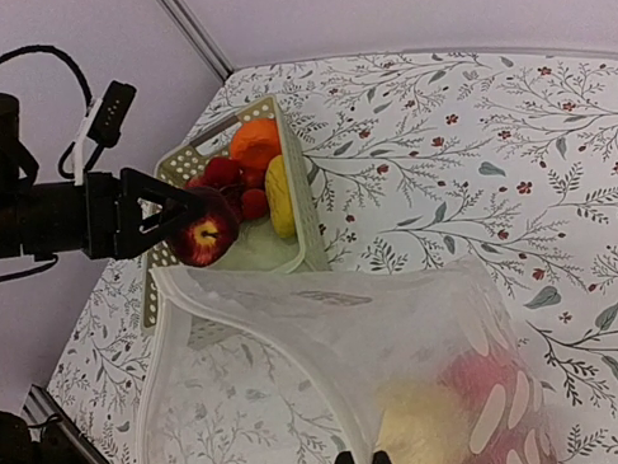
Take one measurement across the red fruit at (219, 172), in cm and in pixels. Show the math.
Physical size ≈ 4.3 cm
Opposite edges: (204, 172), (239, 172)
Size in pixels = 239 − 204 = 35 px
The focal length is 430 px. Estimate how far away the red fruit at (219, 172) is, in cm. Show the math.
Depth = focal length × physical size / size in pixels = 430 × 4.3 / 35 = 52.8 cm
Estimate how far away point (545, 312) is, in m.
0.355
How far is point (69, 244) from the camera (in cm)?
28.3
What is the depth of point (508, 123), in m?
0.476
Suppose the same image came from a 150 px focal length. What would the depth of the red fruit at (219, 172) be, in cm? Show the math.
Depth = focal length × physical size / size in pixels = 150 × 4.3 / 35 = 18.4 cm
